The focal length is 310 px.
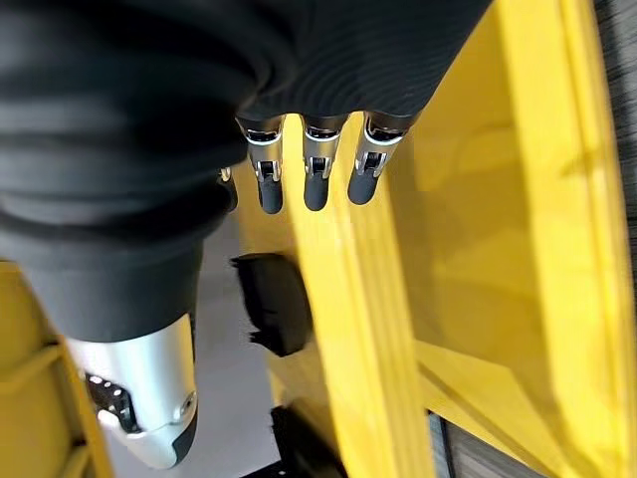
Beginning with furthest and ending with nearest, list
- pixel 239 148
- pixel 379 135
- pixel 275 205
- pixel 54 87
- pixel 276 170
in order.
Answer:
pixel 275 205, pixel 276 170, pixel 379 135, pixel 239 148, pixel 54 87

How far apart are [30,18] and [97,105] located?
11 mm

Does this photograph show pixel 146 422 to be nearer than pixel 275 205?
Yes

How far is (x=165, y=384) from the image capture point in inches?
3.02

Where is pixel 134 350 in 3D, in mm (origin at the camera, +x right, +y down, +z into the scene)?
(-37, 21, 69)

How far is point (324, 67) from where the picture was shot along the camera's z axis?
0.067 meters

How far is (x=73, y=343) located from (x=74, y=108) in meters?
0.050

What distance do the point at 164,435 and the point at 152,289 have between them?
0.045m

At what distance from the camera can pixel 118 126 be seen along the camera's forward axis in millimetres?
44

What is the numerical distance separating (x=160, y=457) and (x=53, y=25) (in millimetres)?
95

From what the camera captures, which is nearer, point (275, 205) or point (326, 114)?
point (326, 114)

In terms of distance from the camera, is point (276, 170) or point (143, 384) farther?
point (276, 170)

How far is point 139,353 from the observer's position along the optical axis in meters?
0.070

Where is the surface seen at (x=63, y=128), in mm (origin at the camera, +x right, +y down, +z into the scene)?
(-33, -17, 44)

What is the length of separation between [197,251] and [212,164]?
0.062ft

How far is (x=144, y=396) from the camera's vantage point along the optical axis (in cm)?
7.5

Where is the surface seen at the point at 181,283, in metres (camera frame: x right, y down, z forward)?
(-0.026, 0.006, 0.067)

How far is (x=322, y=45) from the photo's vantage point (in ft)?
0.198

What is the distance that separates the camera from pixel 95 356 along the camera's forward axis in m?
0.069

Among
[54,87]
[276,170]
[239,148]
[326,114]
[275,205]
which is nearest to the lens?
[54,87]

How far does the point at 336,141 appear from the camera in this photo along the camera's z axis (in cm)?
14.1

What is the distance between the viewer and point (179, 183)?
0.179 feet
